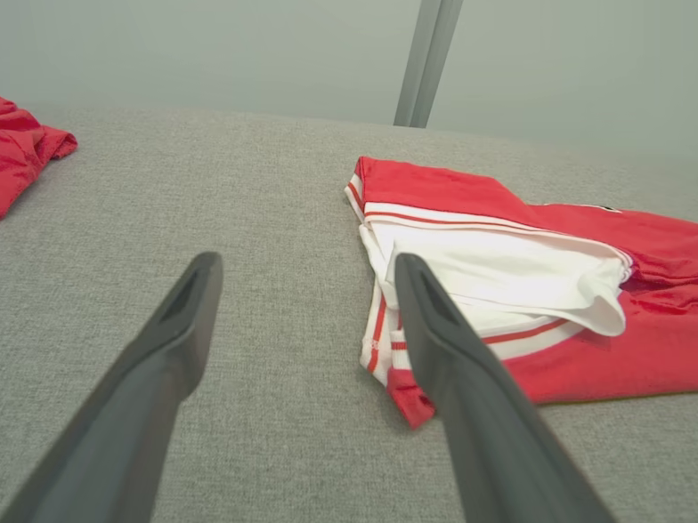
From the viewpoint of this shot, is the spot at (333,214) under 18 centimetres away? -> No
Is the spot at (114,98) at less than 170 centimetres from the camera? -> Yes
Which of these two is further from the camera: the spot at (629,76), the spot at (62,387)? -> spot at (629,76)
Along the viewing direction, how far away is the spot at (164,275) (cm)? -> 24.2
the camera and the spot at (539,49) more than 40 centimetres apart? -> Yes
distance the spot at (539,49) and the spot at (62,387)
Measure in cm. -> 85.6
